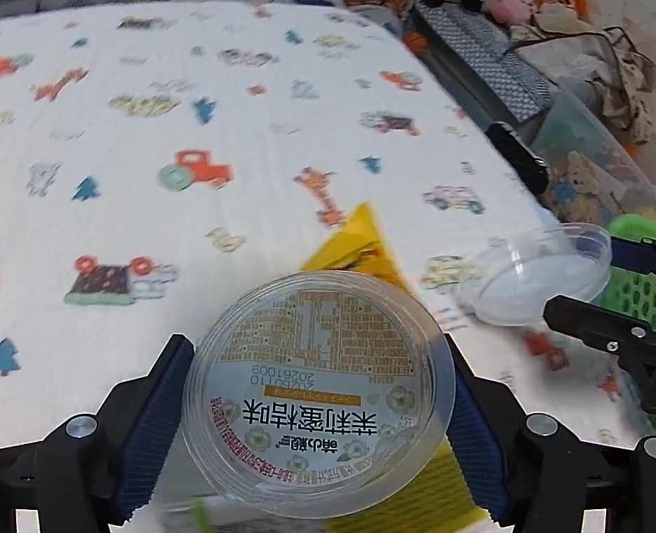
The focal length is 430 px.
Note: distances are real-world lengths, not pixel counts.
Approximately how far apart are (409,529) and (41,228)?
0.224 m

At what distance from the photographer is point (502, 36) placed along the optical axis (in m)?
0.952

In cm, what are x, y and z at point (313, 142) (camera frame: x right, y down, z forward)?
(-1.0, -8.9, 30.1)

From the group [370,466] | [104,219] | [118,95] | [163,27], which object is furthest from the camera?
[163,27]

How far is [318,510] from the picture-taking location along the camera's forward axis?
8.9cm

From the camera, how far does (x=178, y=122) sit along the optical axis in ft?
0.897

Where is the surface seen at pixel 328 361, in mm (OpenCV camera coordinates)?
(0, 23, 104)

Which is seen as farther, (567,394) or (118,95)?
(118,95)

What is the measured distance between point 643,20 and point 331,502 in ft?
3.964

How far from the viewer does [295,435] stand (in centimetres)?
9.5

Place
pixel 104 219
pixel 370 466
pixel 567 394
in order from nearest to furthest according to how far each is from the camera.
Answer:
1. pixel 370 466
2. pixel 104 219
3. pixel 567 394

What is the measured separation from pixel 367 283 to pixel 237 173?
0.569 feet

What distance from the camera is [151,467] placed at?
7.8cm

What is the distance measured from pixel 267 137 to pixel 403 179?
4.03 inches

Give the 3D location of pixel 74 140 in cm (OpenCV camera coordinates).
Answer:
(-16.5, -8.0, 23.8)

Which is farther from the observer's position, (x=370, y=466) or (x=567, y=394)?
(x=567, y=394)

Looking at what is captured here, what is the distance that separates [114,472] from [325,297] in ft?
0.222

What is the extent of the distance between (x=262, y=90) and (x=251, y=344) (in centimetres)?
27.0

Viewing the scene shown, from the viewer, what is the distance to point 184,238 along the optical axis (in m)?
0.224

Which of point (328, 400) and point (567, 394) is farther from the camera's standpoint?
point (567, 394)

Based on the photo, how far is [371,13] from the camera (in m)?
0.981

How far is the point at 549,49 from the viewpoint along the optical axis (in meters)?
0.870

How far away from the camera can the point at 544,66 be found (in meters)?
0.867
